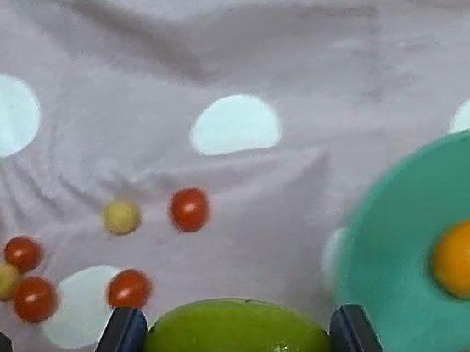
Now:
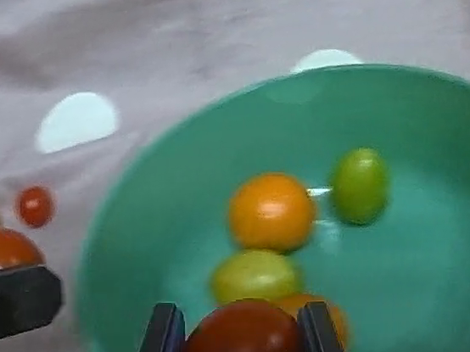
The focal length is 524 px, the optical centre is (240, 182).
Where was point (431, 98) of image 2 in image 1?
out of view
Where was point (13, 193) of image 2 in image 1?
[163, 192]
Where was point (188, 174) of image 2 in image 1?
[410, 208]
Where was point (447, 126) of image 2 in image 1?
out of view
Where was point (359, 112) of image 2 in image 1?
out of view
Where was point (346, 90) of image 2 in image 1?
out of view
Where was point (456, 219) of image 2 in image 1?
out of view
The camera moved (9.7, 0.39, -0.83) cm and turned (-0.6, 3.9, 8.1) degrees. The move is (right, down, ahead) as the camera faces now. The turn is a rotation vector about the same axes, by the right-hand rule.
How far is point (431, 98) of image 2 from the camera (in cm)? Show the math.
Same point in image 1: out of view, so can't triangulate
Depth by eye ≈ 24.7 cm
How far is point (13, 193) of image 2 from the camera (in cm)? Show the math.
Same point in image 1: (163, 192)
Lens distortion: too large to triangulate
Depth by eye ≈ 38.6 cm
